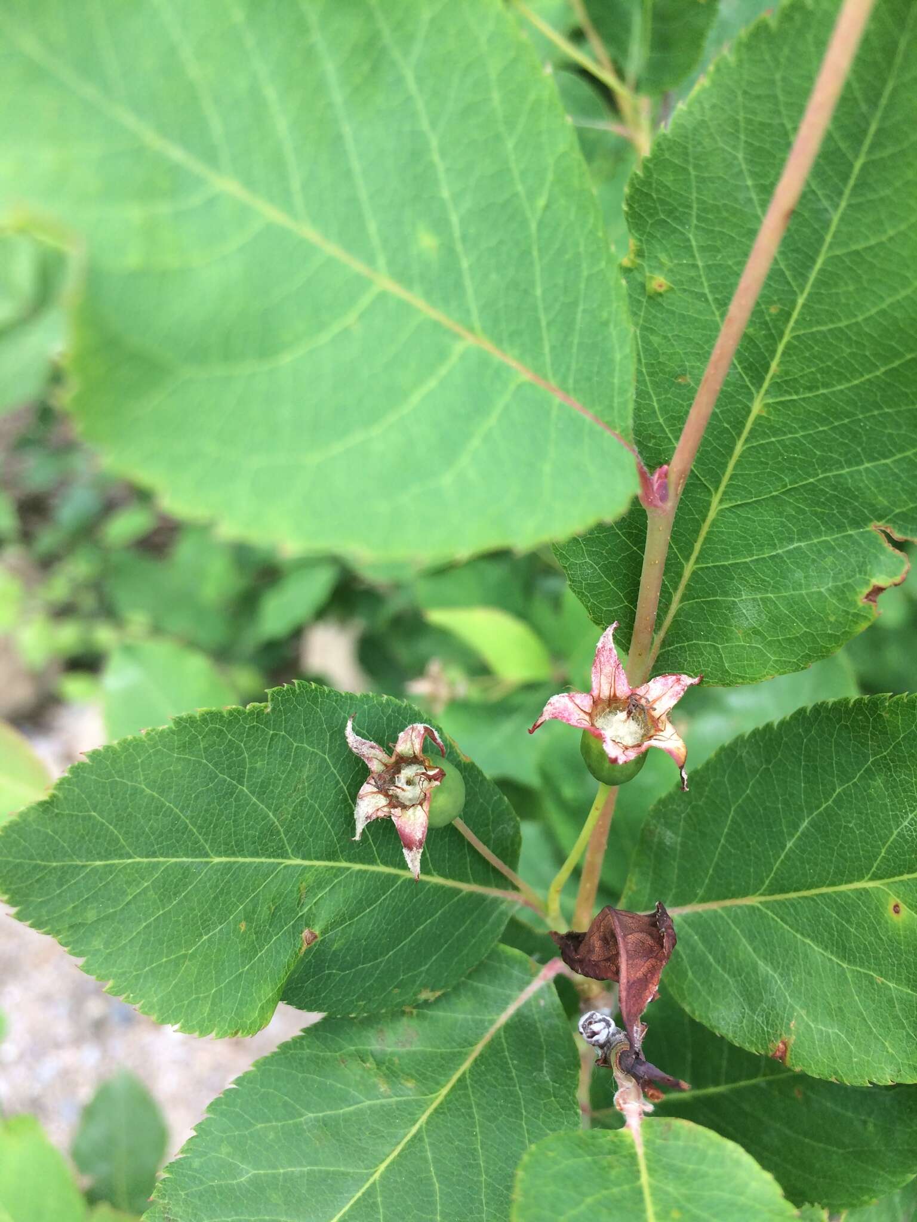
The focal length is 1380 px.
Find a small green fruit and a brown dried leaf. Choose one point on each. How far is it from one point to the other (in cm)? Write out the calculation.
Small green fruit: pixel (605, 762), depth ≈ 13.5 cm
Brown dried leaf: pixel (624, 957), depth ≈ 13.5 cm
Offset across the image ≈ 1.9 cm
Depth offset = 13.5 - 13.5 = 0.0 cm
Distance = √(offset across the image² + depth offset²) = √(1.9² + 0.0²) = 1.9 cm
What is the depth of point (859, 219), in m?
0.122
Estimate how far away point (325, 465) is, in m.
0.110
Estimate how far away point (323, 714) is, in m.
0.146
